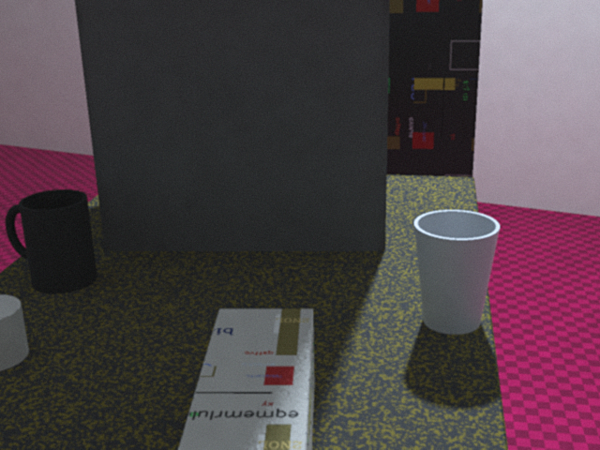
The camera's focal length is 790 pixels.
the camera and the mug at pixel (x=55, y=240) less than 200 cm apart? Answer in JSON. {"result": true}
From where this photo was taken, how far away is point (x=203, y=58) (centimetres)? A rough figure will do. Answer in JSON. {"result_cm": 83}
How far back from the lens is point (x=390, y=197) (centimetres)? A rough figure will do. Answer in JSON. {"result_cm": 107}
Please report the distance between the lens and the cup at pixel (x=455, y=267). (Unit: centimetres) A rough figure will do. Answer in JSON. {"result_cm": 68}
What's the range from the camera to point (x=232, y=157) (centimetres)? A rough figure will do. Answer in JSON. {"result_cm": 87}
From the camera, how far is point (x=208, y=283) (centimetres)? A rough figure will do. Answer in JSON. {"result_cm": 82}
